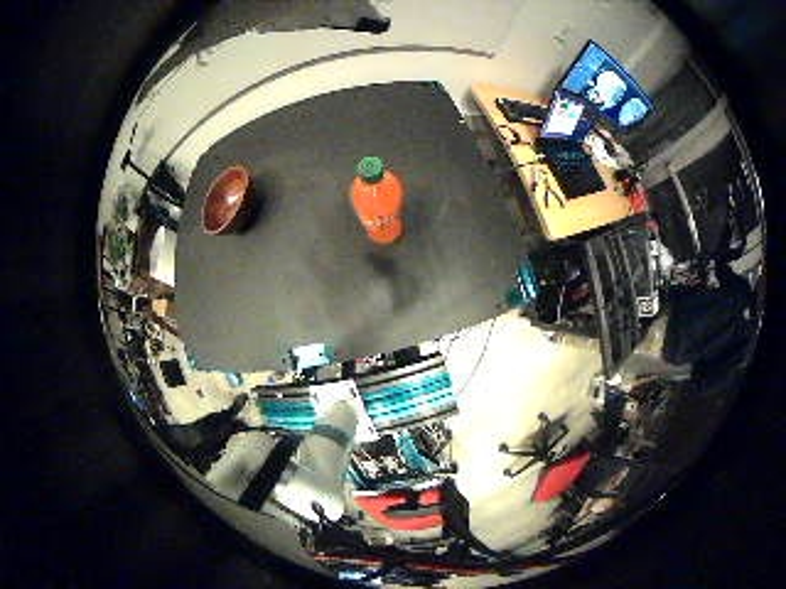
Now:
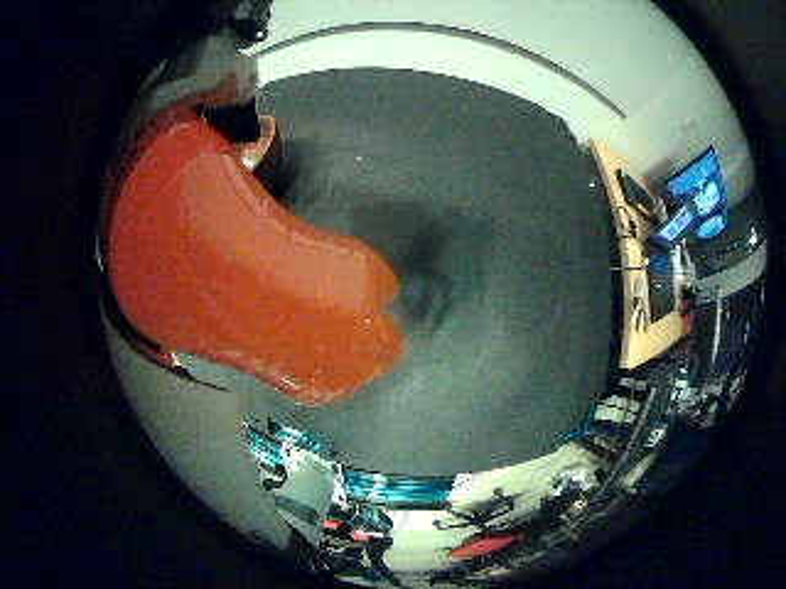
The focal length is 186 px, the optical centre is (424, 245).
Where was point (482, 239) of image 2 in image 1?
hidden
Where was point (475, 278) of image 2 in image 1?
hidden
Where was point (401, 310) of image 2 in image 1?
[349, 235]
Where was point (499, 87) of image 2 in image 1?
[385, 80]
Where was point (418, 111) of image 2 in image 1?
[329, 125]
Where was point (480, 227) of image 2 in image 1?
hidden
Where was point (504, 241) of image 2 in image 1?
[398, 180]
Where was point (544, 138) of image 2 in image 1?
[422, 106]
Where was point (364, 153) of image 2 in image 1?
[304, 164]
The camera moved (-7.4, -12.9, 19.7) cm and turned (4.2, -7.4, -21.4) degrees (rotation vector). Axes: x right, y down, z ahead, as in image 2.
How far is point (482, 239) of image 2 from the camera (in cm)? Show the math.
In image 1: hidden, so can't triangulate
Depth: about 27.7 cm
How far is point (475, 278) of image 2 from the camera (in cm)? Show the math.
In image 1: hidden, so can't triangulate
Depth: about 25.5 cm
